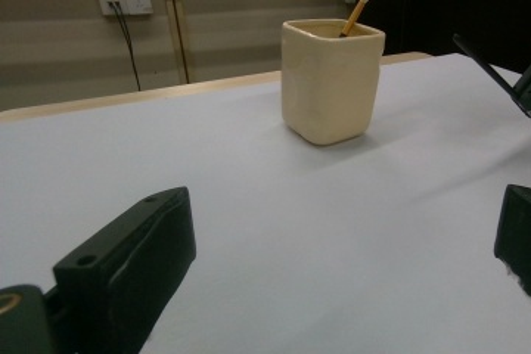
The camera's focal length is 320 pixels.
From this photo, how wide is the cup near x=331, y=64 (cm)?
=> 9.6 cm
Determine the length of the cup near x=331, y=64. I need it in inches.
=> 5.4 in
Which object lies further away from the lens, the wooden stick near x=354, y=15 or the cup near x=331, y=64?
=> the wooden stick
